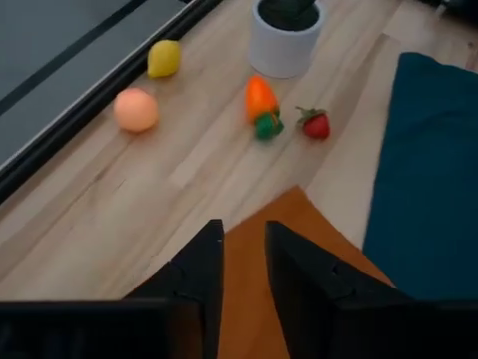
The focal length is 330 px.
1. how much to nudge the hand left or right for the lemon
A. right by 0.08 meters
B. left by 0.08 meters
B
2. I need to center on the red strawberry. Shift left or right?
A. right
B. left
A
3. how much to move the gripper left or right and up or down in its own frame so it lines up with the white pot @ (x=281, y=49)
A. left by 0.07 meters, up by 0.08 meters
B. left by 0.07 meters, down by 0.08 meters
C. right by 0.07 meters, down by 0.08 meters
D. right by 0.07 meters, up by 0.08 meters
D
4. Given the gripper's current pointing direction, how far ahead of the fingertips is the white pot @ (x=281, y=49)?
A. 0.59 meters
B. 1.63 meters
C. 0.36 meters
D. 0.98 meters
C
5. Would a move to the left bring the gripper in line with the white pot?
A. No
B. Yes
A
